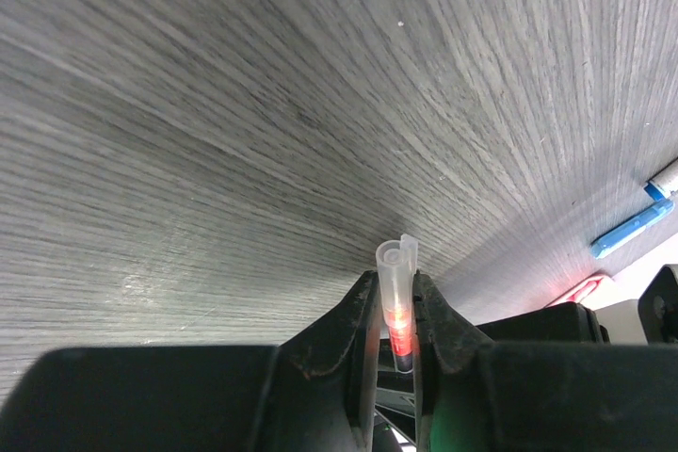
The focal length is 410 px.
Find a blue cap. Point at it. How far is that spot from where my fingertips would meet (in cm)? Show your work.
Where the fingertips would meet: at (392, 277), depth ≈ 14.9 cm
Blue cap: at (631, 229), depth ≈ 34.2 cm
Ahead = object depth - fingertip depth = 34.2 - 14.9 = 19.3 cm
Right of the fingertips ≈ 19.9 cm
Down from the fingertips ≈ -1.7 cm
Distance = sqrt(ahead^2 + right^2 + down^2) = sqrt(19.3^2 + 19.9^2 + (-1.7)^2) = 27.8 cm
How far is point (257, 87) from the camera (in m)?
0.07
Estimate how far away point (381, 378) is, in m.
0.19
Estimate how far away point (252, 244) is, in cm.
10.4
